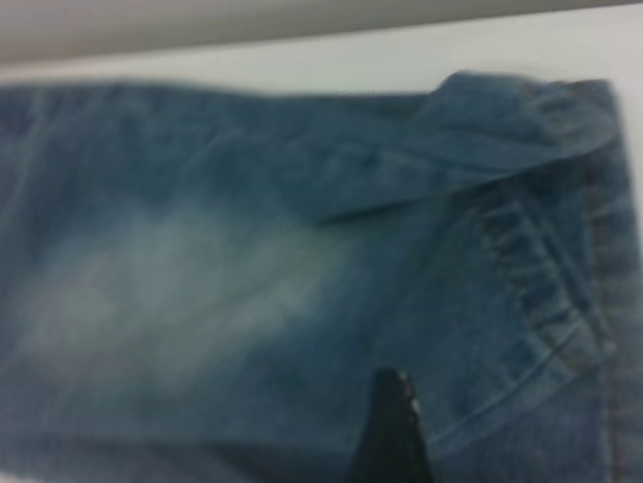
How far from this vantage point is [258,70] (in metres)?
0.335

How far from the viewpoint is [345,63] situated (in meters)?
0.319

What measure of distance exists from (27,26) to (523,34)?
0.314 meters

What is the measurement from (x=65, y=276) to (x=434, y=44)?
0.740ft

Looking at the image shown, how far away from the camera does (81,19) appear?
39.6 cm

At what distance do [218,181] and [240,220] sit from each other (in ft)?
0.088

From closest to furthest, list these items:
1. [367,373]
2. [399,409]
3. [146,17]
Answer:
[399,409], [367,373], [146,17]

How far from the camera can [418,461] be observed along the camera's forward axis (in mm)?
89

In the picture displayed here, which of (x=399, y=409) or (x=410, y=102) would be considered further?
(x=410, y=102)

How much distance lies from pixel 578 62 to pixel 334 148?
118mm

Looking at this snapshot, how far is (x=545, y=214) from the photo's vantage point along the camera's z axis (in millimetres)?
261

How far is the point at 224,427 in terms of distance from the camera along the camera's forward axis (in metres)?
0.273

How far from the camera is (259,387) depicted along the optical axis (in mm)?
275

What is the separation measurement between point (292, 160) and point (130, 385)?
0.135 meters

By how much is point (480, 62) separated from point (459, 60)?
0.033 feet

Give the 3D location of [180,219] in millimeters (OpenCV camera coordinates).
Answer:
(-70, -14, 317)

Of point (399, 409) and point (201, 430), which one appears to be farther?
point (201, 430)

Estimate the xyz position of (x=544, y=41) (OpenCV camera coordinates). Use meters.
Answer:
(0.107, -0.096, 0.289)

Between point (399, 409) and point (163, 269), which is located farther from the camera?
point (163, 269)

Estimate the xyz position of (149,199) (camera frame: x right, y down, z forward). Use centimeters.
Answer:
(-8.9, -2.5, 32.6)

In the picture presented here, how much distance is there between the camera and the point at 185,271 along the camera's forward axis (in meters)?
0.307

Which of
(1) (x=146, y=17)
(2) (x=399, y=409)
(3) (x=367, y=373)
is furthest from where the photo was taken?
(1) (x=146, y=17)

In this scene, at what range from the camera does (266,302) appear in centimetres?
28.7
